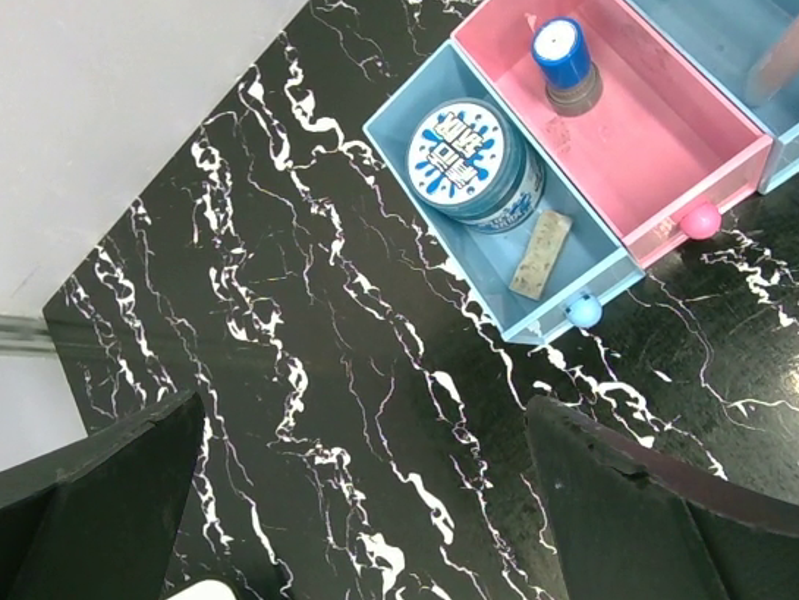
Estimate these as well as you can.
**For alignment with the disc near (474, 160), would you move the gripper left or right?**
right

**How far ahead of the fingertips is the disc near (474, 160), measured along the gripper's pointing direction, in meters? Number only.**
0.196

